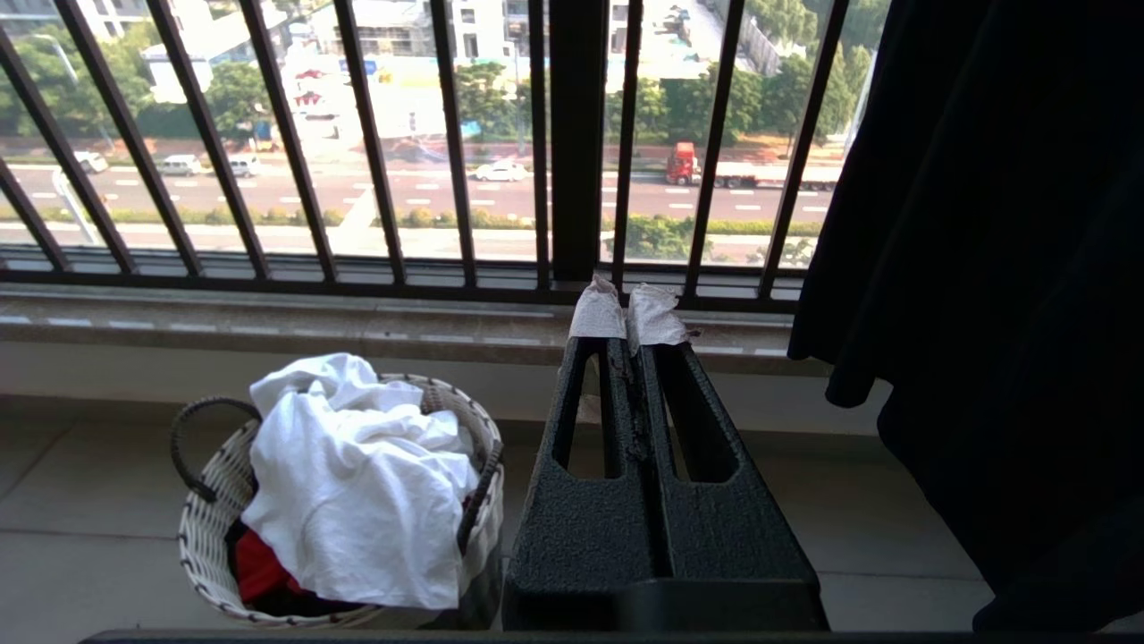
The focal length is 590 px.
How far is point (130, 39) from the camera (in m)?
0.85
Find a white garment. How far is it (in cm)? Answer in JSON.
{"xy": [363, 466], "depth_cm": 66.2}
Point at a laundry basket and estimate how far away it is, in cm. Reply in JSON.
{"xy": [220, 495], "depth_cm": 75.4}
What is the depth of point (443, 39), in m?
0.80
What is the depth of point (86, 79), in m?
0.89
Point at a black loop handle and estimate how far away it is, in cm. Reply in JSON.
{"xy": [494, 453], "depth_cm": 67.0}
